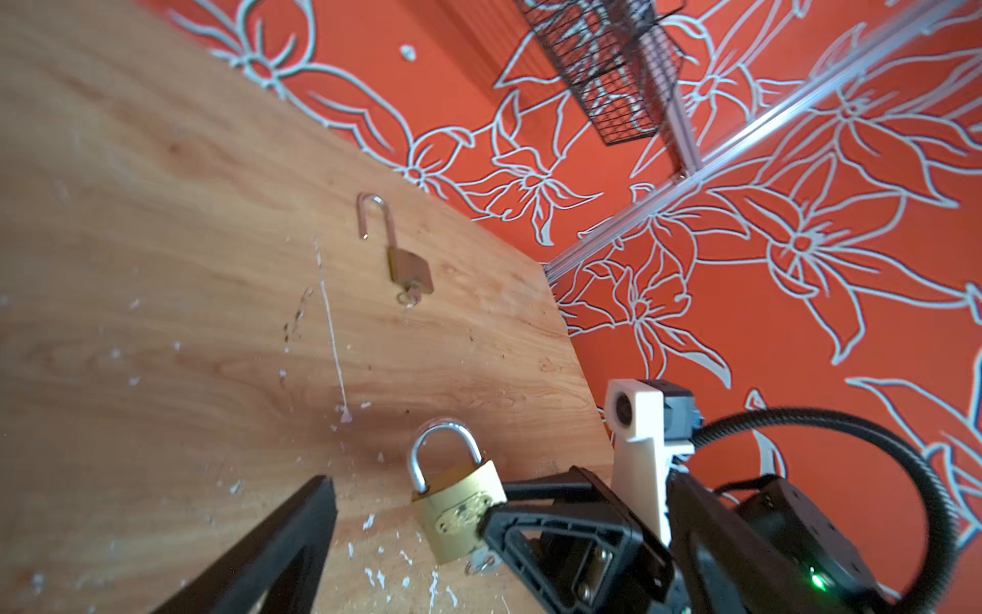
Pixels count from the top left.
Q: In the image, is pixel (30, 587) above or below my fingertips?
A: In the image, pixel (30, 587) is below the fingertips.
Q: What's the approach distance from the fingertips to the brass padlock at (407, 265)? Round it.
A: 13 in from the fingertips.
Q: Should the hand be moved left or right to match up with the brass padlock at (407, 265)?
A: Looks like left.
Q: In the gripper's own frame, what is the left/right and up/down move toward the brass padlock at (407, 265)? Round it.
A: It's 4 in to the left and 3 in down.
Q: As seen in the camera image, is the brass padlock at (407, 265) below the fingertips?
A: No.
